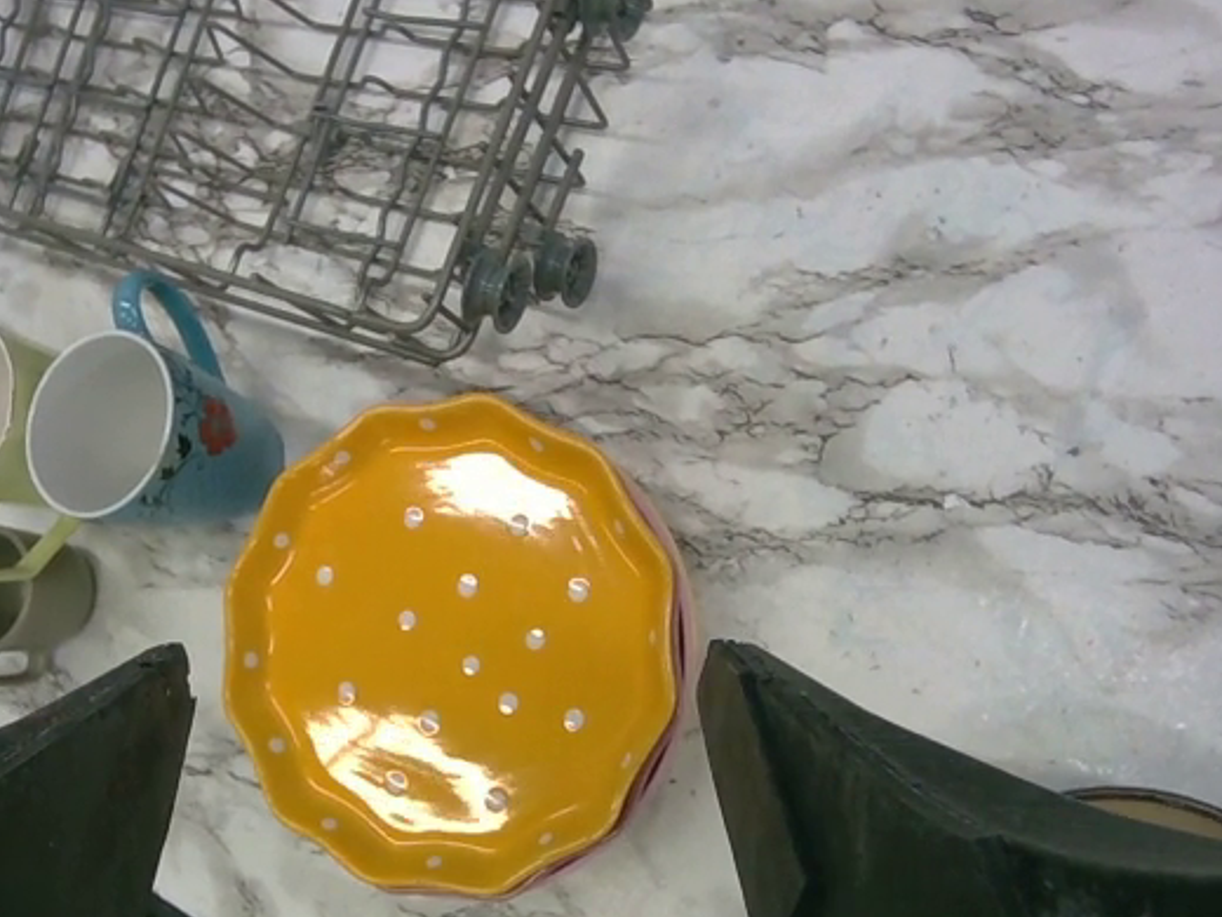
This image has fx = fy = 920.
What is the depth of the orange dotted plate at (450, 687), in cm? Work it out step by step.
True size ≈ 19.1 cm
Edges: (451, 400), (451, 889)
Size in pixels = 889 − 400 = 489 px
Depth = focal length × true size / size in pixels = 920 × 19.1 / 489 = 35.9 cm
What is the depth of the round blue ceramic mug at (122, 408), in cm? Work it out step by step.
True size ≈ 9.3 cm
Edges: (78, 344), (199, 520)
Size in pixels = √((199 − 78)² + (520 − 344)²) = 214 px
Depth = focal length × true size / size in pixels = 920 × 9.3 / 214 = 40.0 cm
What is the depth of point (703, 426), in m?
0.396
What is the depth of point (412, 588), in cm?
38.5
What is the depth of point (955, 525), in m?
0.354
